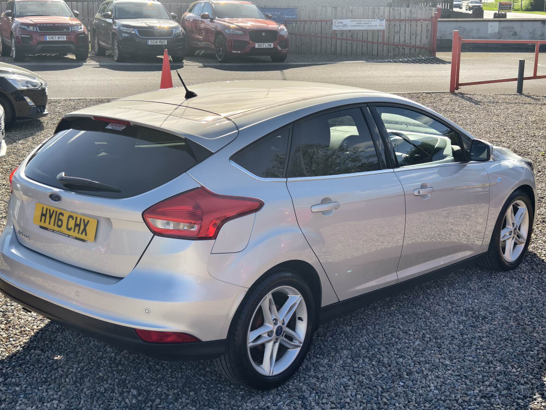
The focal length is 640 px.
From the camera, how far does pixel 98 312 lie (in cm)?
305

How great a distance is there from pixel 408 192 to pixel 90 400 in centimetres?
222

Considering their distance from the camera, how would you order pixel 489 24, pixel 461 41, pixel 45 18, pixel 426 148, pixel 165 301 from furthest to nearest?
pixel 489 24, pixel 45 18, pixel 461 41, pixel 426 148, pixel 165 301

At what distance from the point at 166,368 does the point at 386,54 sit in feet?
70.7

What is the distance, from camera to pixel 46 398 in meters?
3.30

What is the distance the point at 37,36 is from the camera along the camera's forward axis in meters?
17.9

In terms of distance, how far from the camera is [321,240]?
3.49m

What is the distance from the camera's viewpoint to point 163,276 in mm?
2967

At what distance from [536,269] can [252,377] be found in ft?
9.66

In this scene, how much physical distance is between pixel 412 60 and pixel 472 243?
58.1 feet

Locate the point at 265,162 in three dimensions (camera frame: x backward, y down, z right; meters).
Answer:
(-3.33, -0.22, -0.04)

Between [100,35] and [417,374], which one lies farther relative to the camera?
[100,35]

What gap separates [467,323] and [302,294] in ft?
4.62

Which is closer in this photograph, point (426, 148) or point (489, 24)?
point (426, 148)

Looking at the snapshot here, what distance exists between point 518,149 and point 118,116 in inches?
284

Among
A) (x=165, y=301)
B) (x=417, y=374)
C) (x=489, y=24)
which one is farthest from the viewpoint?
(x=489, y=24)

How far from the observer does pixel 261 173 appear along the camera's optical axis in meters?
3.28

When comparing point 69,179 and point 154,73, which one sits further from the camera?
point 154,73

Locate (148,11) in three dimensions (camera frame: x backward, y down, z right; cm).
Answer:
(-1960, -595, -384)

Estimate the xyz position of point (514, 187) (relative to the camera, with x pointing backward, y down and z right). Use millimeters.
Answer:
(-4886, -133, 1842)

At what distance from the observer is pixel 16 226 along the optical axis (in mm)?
3540

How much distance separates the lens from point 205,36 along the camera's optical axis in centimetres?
1973

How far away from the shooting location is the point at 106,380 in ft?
11.5
